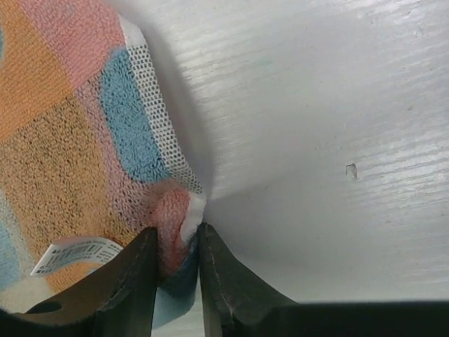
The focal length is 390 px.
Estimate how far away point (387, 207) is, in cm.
12.4
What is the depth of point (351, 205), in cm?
12.7
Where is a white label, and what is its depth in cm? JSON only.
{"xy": [68, 251], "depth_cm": 15.4}
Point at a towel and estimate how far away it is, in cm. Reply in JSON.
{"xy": [27, 136], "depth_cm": 15.2}
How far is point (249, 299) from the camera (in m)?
0.08
